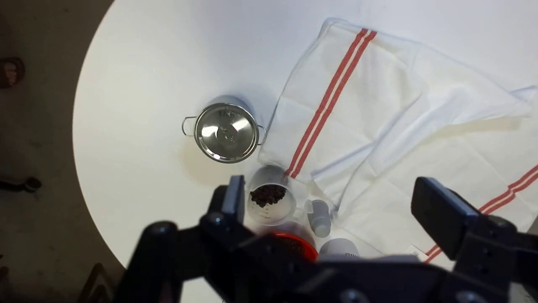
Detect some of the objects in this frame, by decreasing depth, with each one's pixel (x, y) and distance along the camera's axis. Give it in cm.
- gray plastic bottle: [341, 246]; 62.5 cm
- clear plastic measuring cup: [279, 213]; 57.6 cm
- gray plastic bottle: [319, 220]; 56.1 cm
- white red-striped towel: [360, 106]; 53.8 cm
- silver metal pot: [227, 131]; 48.2 cm

